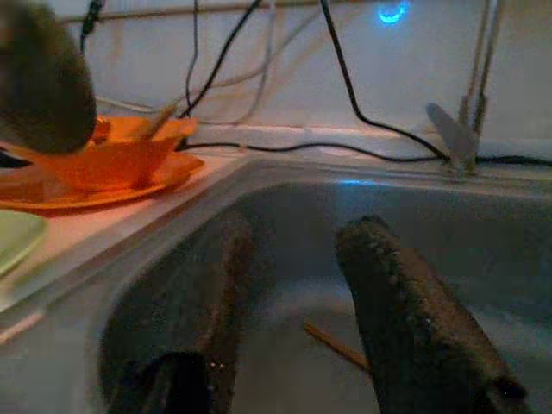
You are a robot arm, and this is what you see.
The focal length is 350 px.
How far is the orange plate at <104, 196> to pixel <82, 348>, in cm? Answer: About 21.1 cm, straight-line.
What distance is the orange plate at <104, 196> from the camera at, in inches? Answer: That's 13.5 in.
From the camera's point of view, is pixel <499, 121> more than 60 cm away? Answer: no
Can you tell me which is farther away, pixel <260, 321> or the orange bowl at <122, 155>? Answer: Probably pixel <260, 321>.
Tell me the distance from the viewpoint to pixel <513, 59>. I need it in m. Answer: It's about 0.392 m away.
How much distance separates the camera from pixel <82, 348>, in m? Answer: About 0.161 m.
